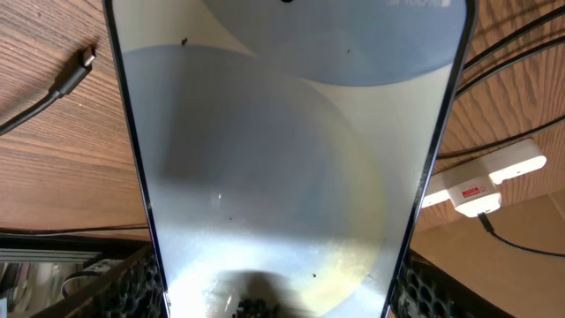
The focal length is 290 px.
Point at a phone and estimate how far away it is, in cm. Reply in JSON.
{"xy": [287, 93], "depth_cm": 6.3}
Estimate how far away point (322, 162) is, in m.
0.07
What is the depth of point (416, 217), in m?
0.08
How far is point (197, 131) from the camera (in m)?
0.07
